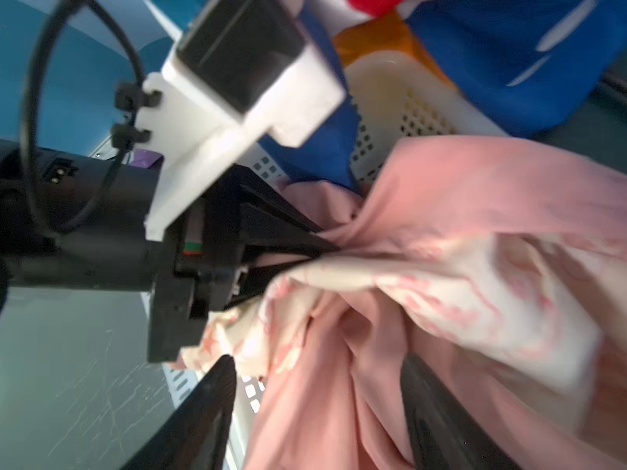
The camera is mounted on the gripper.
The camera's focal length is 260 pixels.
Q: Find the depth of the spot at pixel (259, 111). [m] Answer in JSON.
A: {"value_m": 0.082}
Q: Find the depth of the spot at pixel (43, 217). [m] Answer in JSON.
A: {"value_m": 0.089}
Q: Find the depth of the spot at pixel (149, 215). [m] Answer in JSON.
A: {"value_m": 0.103}
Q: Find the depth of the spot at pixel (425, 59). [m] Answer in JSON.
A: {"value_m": 0.209}
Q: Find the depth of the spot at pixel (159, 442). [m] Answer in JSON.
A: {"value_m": 0.062}
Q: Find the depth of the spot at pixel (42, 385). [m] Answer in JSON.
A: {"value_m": 0.407}
